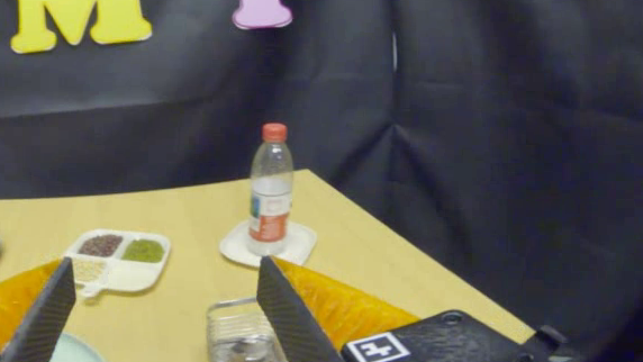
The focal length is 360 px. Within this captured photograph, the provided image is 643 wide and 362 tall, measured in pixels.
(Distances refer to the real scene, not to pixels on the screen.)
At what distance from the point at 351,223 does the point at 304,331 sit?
54.7 centimetres

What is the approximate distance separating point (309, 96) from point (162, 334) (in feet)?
2.62

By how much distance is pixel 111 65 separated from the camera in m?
0.69

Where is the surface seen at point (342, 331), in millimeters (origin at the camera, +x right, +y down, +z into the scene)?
(11, 53, 104)

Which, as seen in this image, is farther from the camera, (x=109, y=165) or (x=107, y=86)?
(x=109, y=165)

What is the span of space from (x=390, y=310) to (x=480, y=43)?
910 millimetres

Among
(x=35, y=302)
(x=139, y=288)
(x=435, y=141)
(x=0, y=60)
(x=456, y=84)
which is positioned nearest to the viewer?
(x=35, y=302)

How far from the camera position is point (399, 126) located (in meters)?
1.10

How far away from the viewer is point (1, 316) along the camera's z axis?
0.236 feet

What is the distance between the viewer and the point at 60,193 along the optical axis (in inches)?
28.36

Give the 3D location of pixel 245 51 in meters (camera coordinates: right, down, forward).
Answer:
(-0.180, -0.374, 0.845)

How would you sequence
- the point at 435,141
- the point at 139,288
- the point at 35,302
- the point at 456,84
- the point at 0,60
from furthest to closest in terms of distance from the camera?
the point at 435,141
the point at 456,84
the point at 0,60
the point at 139,288
the point at 35,302

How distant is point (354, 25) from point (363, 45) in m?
0.07

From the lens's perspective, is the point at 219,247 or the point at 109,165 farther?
the point at 109,165

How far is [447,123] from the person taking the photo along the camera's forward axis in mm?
971

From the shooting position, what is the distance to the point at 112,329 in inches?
13.78

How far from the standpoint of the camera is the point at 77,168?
2.375 ft

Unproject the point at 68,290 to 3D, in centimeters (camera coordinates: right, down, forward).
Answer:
(-9.3, 5.7, 11.4)

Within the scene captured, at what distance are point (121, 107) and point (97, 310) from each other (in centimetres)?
57.8

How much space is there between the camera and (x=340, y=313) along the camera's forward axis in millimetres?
114

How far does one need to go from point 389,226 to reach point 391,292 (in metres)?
0.75

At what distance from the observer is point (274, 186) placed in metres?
0.49

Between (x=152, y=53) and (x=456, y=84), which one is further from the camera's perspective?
(x=456, y=84)
